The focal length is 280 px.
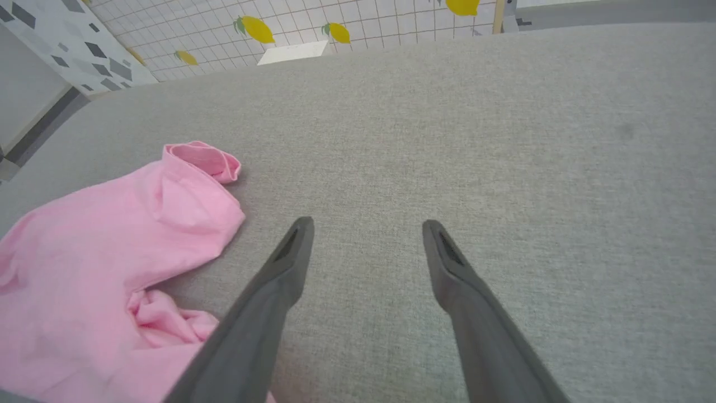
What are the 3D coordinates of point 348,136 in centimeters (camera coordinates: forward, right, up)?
(24.1, -0.8, 5.5)

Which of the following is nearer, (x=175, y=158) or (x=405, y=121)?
(x=175, y=158)

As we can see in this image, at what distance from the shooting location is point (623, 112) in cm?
19.3

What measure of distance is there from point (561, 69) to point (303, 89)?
9.65 inches

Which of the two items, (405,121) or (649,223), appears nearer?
(649,223)

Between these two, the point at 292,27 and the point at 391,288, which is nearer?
the point at 391,288

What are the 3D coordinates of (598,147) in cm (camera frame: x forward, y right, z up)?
(18.1, 16.0, 3.5)

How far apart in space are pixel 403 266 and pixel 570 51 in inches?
10.02

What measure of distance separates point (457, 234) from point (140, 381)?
183 mm

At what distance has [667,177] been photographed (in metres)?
0.160

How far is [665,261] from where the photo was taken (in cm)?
13.8

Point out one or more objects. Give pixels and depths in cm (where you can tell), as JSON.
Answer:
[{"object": "rolled hem", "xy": [204, 159], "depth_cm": 21.9}, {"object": "garment", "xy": [100, 240]}]

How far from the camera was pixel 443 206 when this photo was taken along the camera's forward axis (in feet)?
0.599

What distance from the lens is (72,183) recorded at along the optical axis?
1.034ft

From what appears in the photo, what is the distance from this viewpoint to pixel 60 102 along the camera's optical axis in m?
1.472

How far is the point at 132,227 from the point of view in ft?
0.609

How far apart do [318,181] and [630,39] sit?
310mm

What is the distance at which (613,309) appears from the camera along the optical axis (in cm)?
13.3
